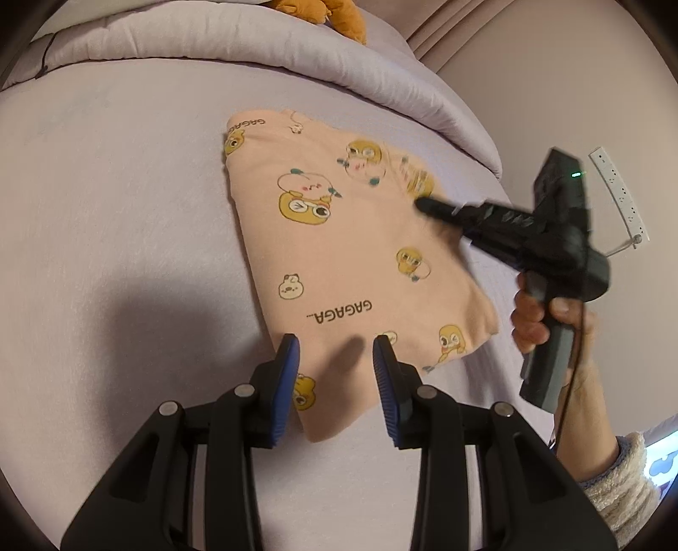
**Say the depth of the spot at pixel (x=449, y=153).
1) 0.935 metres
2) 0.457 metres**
2) 0.457 metres

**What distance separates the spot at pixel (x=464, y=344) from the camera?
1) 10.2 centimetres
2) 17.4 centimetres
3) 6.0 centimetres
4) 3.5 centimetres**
2) 17.4 centimetres

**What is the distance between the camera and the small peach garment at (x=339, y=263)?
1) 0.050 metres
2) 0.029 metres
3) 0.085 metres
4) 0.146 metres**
4) 0.146 metres

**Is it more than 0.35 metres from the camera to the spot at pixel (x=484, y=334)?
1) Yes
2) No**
2) No

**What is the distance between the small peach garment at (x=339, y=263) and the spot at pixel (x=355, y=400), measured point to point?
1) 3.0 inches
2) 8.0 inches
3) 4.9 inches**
1) 3.0 inches

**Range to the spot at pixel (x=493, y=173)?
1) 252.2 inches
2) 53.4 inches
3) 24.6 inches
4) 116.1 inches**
3) 24.6 inches

